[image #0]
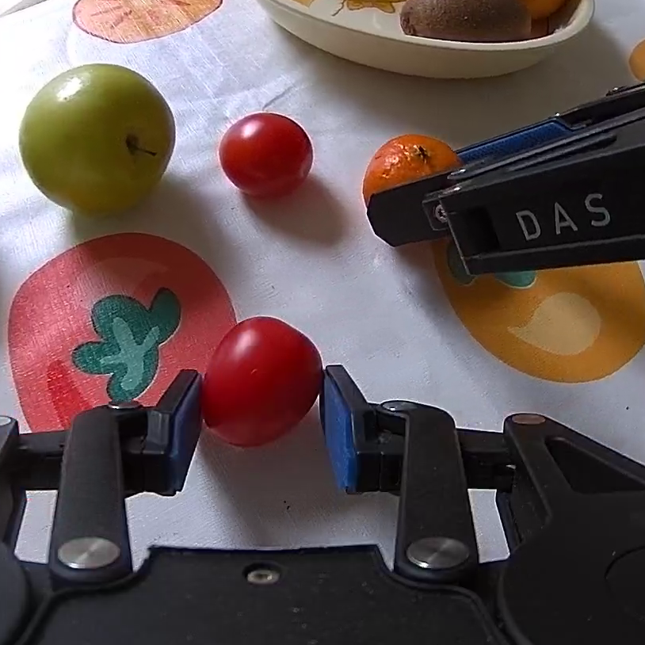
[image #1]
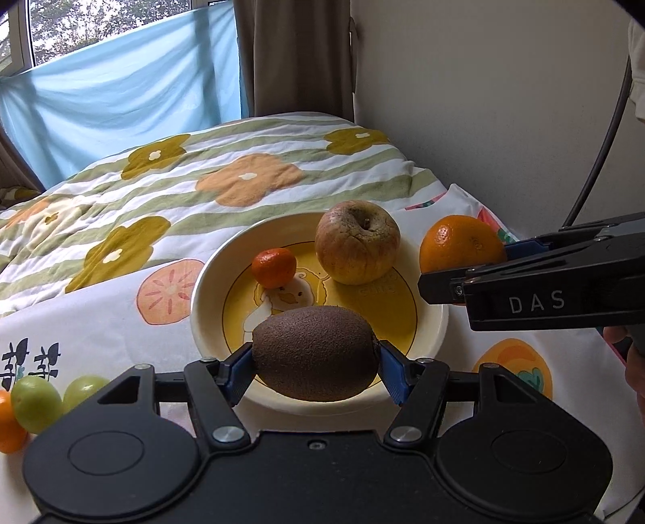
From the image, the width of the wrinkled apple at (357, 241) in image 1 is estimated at 6.7 cm.
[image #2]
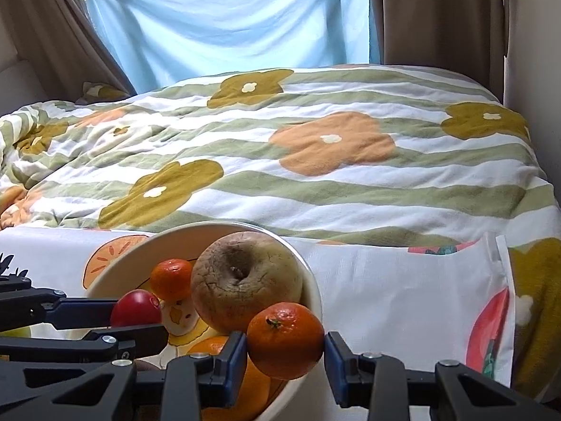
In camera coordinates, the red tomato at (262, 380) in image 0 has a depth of 13.7 cm.
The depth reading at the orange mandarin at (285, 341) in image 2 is 13.3 cm.
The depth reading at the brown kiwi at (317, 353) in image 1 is 12.3 cm.
